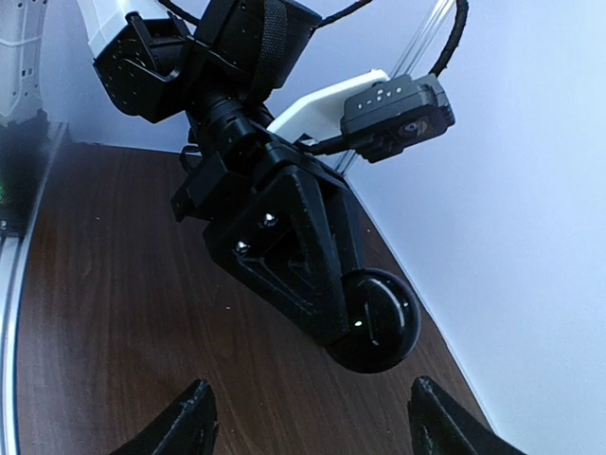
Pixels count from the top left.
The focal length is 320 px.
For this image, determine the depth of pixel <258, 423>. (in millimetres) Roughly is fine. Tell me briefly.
Around 331 mm.

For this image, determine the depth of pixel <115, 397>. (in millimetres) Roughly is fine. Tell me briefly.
Around 272 mm.

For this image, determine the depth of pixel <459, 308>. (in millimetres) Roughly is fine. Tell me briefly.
Around 599 mm.

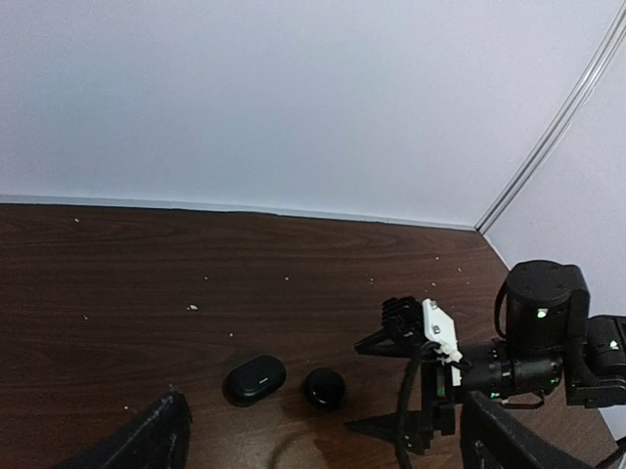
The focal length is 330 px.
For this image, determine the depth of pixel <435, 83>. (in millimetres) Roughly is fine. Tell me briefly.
Around 493 mm.

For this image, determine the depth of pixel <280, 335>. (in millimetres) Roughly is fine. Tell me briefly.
Around 380 mm.

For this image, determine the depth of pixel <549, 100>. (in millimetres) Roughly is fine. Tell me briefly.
Around 600 mm.

